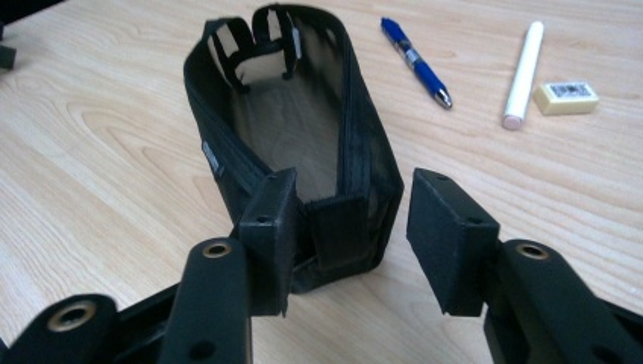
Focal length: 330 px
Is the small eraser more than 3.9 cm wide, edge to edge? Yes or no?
no

